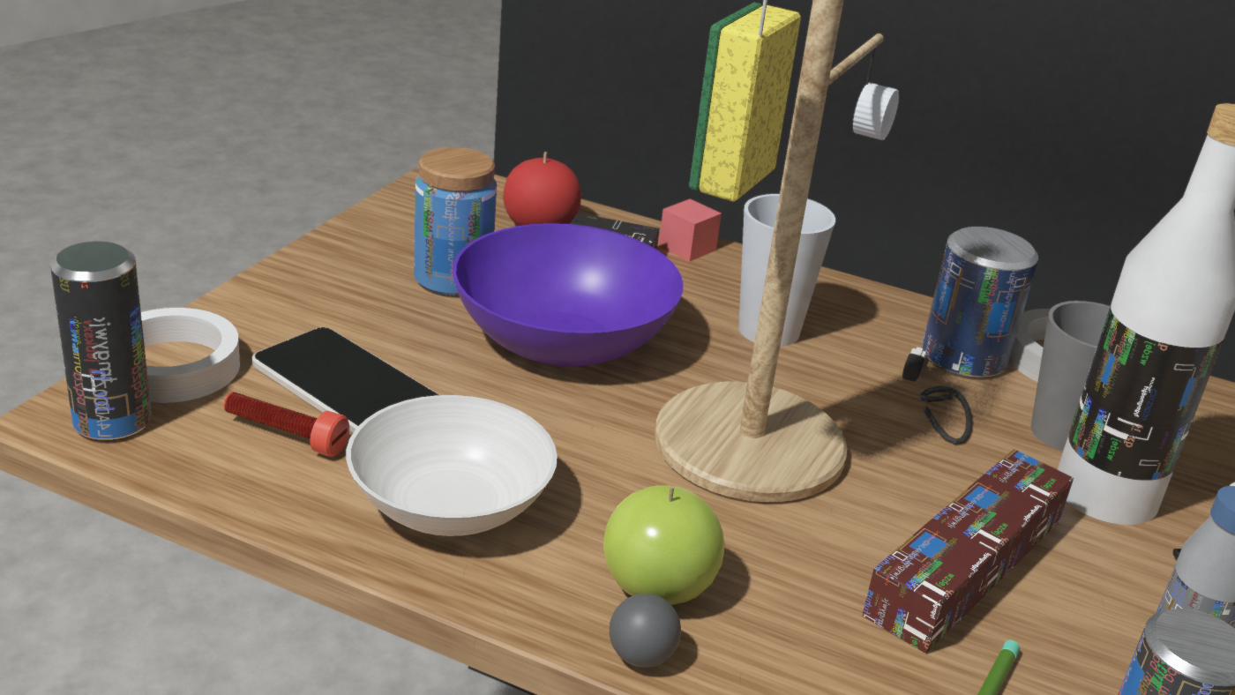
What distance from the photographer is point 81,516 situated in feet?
7.23

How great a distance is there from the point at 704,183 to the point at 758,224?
299 millimetres

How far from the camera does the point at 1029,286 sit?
1.08m

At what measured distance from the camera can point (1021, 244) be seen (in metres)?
1.09

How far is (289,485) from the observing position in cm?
90.4

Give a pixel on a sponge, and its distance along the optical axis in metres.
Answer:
[743,100], 0.747 metres

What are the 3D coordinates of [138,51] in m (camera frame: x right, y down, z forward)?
(-1.488, -0.920, 4.112)

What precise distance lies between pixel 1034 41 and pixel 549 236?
0.50 meters

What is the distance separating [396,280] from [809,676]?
55.1 cm

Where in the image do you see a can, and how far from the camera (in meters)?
[101,340], 0.882 meters

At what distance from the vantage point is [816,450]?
97.7cm

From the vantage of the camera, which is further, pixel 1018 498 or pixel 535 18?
pixel 535 18

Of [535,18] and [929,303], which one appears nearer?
[929,303]

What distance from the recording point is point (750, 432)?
98.0 cm

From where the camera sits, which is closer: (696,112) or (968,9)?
(968,9)

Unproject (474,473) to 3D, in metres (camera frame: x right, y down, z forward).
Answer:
(-0.101, 0.088, 0.929)

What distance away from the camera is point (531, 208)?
123.4 centimetres

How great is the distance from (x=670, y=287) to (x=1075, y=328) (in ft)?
1.06

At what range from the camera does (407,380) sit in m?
1.02
